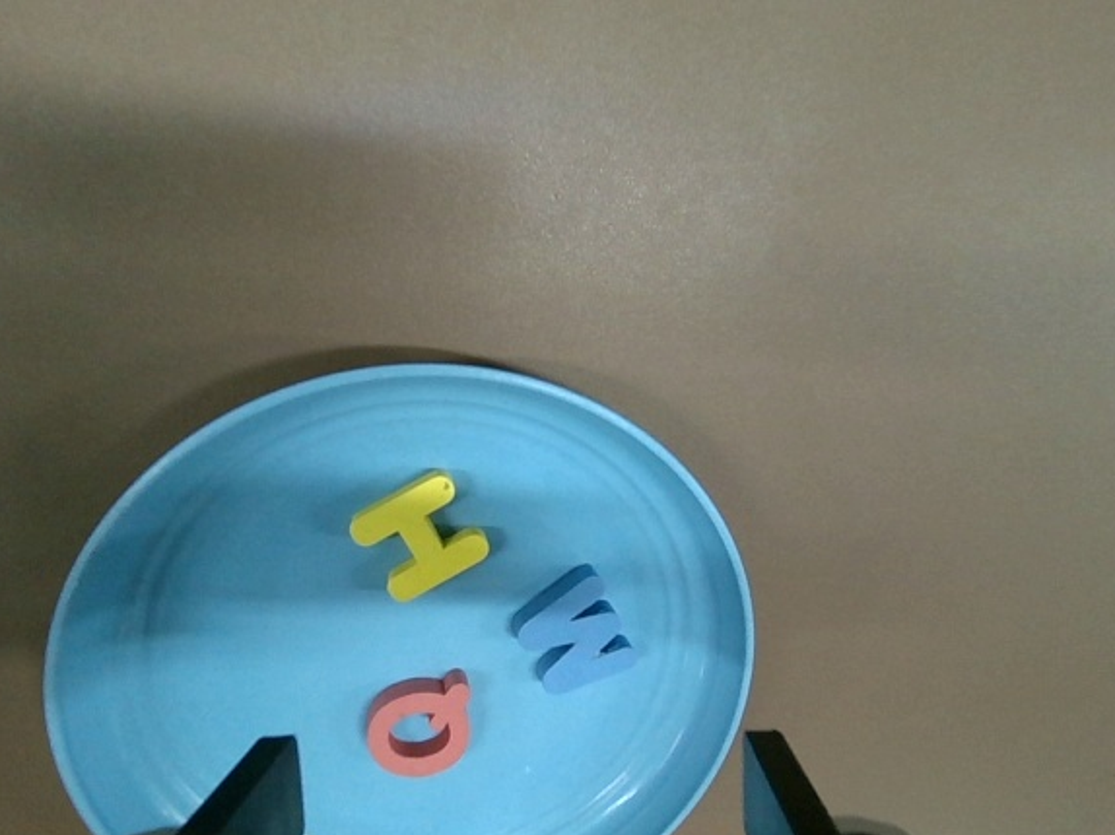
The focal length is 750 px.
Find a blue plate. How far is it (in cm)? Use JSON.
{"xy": [226, 620], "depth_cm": 21.8}
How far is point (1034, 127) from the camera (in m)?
0.226
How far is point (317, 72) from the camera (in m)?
0.182
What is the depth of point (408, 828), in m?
0.254
